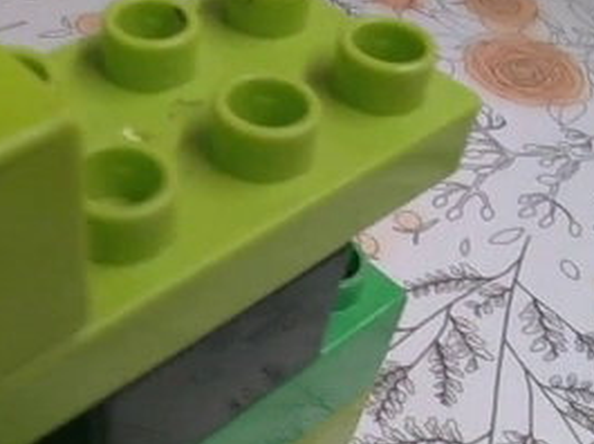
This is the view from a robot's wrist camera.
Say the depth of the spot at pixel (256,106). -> 7.8 centimeters
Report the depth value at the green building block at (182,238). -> 6.8 centimeters
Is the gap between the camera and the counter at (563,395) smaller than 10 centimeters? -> No
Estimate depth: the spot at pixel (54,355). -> 5.9 centimeters
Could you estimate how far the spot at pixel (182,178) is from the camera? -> 7.2 centimeters
